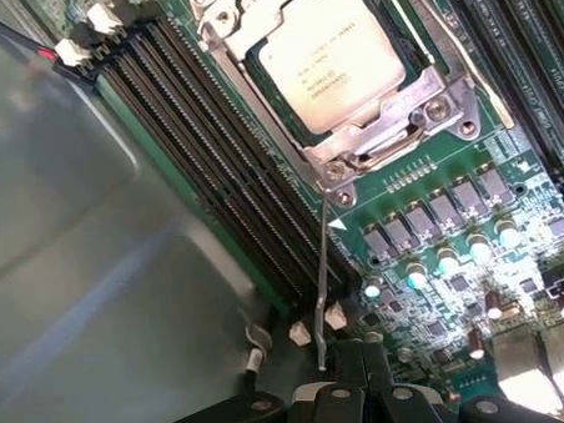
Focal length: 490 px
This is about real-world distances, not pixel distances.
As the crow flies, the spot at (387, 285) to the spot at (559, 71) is 111 millimeters.
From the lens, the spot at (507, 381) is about 190 millimeters away.
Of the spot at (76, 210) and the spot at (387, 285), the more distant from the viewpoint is the spot at (387, 285).
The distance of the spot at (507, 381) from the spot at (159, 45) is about 194 millimeters.
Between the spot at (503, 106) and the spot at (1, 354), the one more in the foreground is the spot at (1, 354).
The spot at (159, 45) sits 199 millimeters from the camera.
